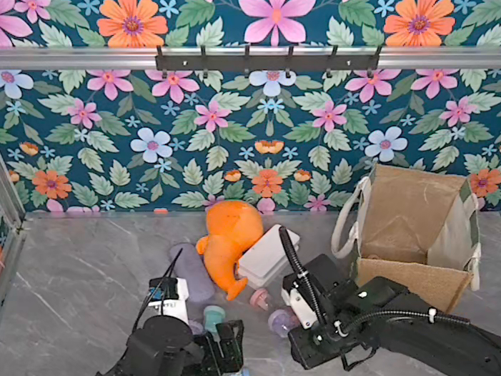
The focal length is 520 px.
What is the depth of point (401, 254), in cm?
114.3
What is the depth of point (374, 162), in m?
1.15
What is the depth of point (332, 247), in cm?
101.7
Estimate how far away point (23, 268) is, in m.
1.14
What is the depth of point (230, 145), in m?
1.12
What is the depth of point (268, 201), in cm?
123.9
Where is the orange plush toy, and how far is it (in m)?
(233, 226), 1.103 m
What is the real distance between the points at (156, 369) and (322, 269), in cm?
26.9
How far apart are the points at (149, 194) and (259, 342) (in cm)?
46.0
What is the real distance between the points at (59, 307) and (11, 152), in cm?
36.1
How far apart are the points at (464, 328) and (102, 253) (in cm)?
81.9
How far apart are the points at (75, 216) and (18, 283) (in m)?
0.23
